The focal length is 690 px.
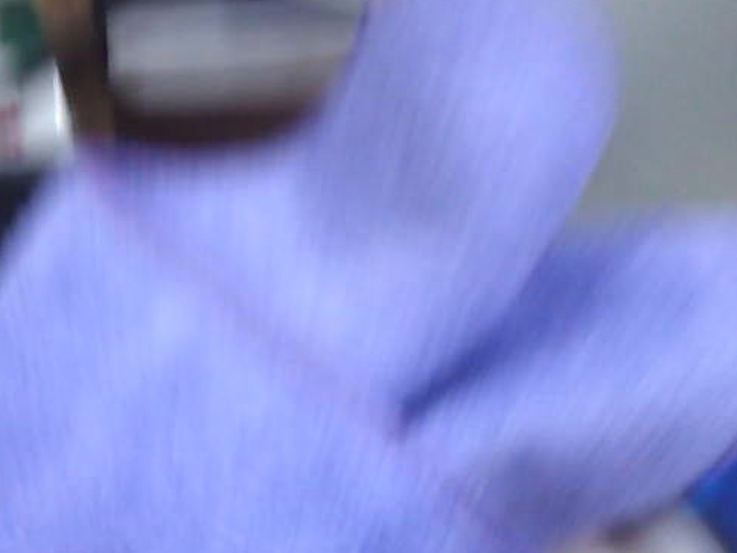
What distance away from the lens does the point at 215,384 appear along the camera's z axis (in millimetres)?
113

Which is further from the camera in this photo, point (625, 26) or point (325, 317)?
point (625, 26)

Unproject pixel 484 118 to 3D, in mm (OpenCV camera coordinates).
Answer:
(20, -27, 121)

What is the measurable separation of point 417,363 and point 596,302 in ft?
0.13

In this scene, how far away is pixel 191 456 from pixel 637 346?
0.08 m

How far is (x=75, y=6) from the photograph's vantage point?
0.18 meters

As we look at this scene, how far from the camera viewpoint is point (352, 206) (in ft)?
0.44

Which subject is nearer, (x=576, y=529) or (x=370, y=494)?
(x=370, y=494)

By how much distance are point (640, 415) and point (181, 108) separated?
0.478ft

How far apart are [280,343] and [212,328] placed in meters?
0.01

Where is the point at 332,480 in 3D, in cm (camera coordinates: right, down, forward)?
(-0.6, 3.2, 10.8)

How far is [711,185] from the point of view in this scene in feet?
0.67

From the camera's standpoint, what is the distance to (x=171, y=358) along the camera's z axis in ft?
0.38

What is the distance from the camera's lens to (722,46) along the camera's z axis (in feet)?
0.56

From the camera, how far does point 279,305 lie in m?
0.12

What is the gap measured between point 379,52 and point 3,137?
0.10 metres

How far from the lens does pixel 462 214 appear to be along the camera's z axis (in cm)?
12.2

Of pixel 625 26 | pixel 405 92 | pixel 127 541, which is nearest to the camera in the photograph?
pixel 127 541

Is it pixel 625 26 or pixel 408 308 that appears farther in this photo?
pixel 625 26

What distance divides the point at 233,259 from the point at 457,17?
0.06 m

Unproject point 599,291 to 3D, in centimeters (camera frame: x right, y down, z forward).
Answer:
(4.6, 0.3, 13.8)

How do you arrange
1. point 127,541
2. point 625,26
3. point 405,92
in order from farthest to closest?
point 625,26 → point 405,92 → point 127,541

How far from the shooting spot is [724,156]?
197 mm
